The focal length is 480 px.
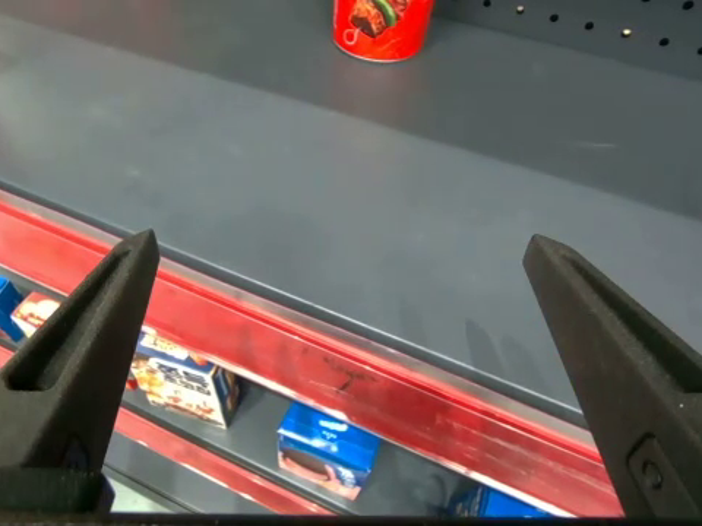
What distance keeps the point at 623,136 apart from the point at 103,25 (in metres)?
0.352

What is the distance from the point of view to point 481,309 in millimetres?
213

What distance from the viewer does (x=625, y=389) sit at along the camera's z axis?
0.087 m

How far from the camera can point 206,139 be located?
0.867ft

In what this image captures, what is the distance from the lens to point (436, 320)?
0.685ft

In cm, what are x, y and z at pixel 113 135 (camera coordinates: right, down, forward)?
(-13.5, -7.3, 26.1)

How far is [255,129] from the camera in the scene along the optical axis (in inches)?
10.73

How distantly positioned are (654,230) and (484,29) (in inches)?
7.68

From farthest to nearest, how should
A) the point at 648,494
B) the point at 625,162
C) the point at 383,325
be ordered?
the point at 625,162 > the point at 383,325 > the point at 648,494

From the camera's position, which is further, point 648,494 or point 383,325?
point 383,325

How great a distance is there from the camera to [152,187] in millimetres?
240

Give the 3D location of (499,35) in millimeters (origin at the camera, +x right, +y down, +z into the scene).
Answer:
(107, -166, 355)

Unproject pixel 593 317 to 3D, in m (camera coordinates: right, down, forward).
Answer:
(0.047, 0.011, 0.097)

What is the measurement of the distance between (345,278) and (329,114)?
0.392 feet

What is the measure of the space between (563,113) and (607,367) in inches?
10.00

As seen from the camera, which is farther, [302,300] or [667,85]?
[667,85]

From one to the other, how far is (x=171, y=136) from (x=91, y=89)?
0.072 metres

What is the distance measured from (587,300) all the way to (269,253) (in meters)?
0.149

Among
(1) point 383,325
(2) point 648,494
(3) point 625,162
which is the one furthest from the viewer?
(3) point 625,162

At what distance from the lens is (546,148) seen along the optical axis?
0.929ft

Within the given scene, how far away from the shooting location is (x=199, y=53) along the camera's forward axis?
31.4 cm

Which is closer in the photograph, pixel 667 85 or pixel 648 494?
pixel 648 494

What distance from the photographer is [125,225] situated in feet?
0.736
